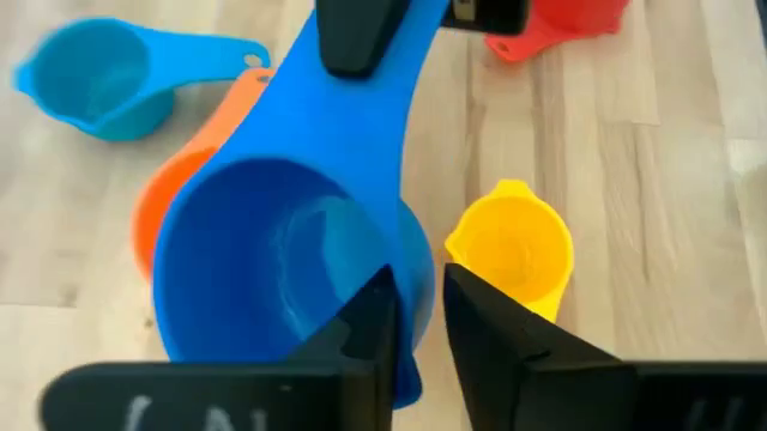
If this photo were flipped upside down, would the yellow measuring cup at (509, 241) appear below the blue measuring cup at (100, 77)?
No.

If the yellow measuring cup at (509, 241) slid steadily rightward across the picture while the blue measuring cup at (100, 77) stayed put, would their side-to-side gap shrink at first?
No.

Is this statement false or true: the yellow measuring cup at (509, 241) is not to the right of the blue measuring cup at (100, 77)?
False.

After mirroring the image left-to-right, which would appear higher, the orange cup at (187, 161) or the blue measuring cup at (100, 77)?
The blue measuring cup.

In the unaltered camera image, is the orange cup at (187, 161) to the left or right of the gripper?
Left.

